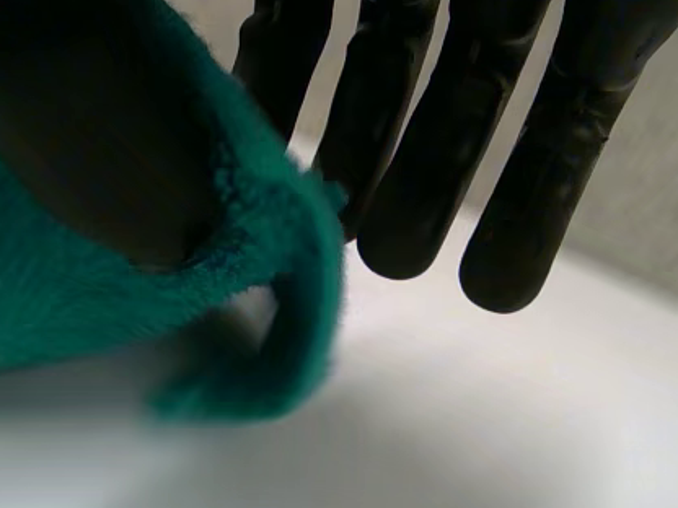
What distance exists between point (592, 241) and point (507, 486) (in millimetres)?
325

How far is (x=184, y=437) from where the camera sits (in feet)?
0.556

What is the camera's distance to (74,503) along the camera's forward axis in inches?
5.52

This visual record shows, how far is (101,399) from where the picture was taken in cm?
17.4

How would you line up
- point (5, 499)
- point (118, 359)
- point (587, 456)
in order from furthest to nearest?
point (587, 456), point (118, 359), point (5, 499)

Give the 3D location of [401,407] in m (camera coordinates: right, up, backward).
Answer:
(0.022, -0.054, -0.223)

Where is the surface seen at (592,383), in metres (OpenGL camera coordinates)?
(0.116, -0.060, -0.298)

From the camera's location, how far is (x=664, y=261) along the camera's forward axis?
45.9 cm

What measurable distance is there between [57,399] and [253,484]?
0.059 meters

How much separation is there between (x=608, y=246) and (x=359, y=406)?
329 millimetres

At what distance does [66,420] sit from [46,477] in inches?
0.83

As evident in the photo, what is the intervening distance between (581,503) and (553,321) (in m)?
0.172

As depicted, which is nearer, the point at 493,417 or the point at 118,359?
the point at 118,359

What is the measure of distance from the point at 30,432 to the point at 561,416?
0.642 ft

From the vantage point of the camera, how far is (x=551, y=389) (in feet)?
0.910

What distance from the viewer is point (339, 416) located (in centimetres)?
20.3

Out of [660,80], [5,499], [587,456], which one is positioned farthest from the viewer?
[660,80]

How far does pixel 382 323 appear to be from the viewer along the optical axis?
0.285m

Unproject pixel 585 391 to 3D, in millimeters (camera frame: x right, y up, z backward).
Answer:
(110, -61, -287)

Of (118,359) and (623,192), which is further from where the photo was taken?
(623,192)

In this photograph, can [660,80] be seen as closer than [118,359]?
No

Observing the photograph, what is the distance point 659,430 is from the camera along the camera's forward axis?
0.273 metres

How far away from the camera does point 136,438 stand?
164 mm
